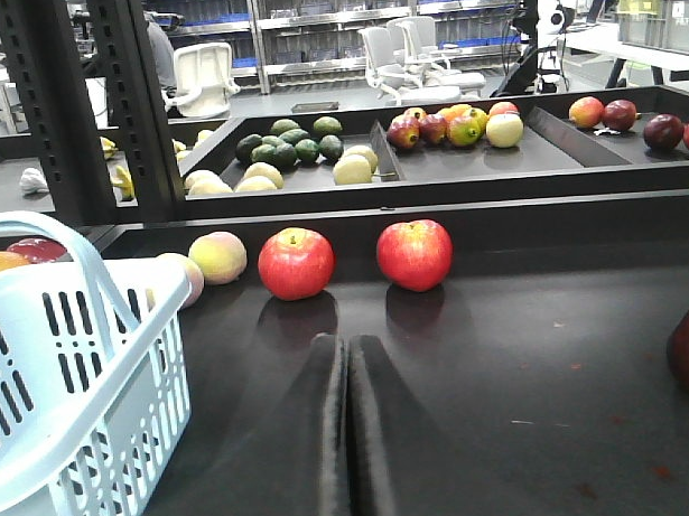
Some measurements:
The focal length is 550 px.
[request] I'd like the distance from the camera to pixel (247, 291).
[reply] The camera is 77.3 cm from pixel (247, 291).
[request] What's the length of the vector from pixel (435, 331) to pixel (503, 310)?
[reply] Somewhere around 9.4 cm.
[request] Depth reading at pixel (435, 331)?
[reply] Around 64.1 cm.
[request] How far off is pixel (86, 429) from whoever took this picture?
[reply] I'd say 32.1 cm.
